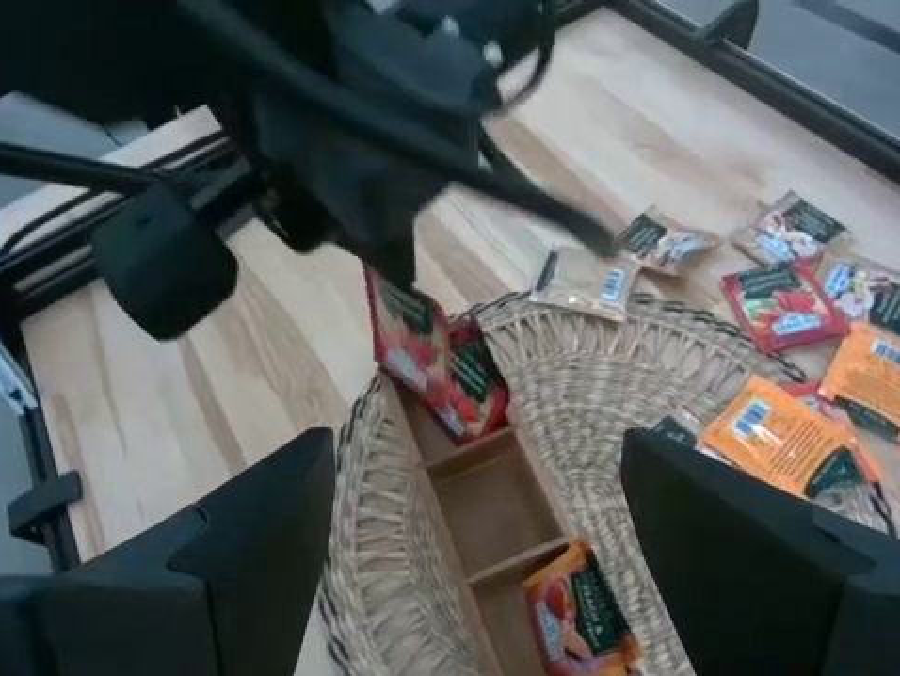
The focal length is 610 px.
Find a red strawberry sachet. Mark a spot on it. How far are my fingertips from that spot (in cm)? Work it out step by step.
Where the fingertips would meet: pixel (480, 446), depth ≈ 10.9 cm
Red strawberry sachet: pixel (784, 309), depth ≈ 46.3 cm
Forward = object depth - fingertip depth = 46.3 - 10.9 = 35.4 cm
Right of the fingertips ≈ 26.7 cm
Down from the fingertips ≈ -4.3 cm
Total distance = √(forward² + right² + down²) = √(35.4² + 26.7² + (-4.3)²) = 44.5 cm
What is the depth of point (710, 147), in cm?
56.6
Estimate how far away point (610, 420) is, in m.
0.444
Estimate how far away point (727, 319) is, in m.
0.474
